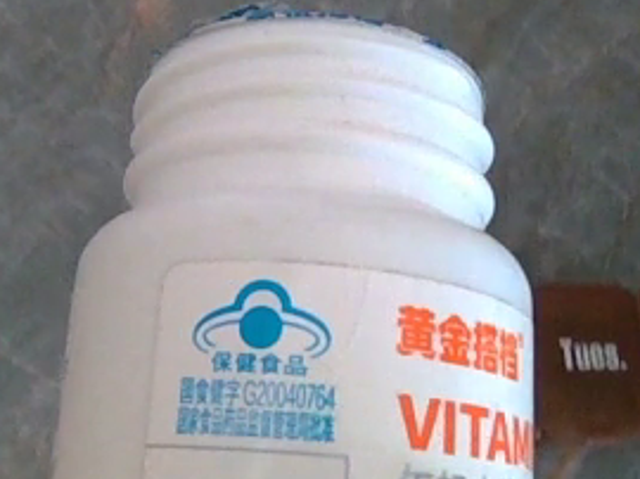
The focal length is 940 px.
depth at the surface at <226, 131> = 8 centimeters
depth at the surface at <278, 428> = 7 centimeters
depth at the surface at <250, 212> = 7 centimeters
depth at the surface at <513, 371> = 8 centimeters
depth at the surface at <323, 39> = 8 centimeters
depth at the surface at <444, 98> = 8 centimeters
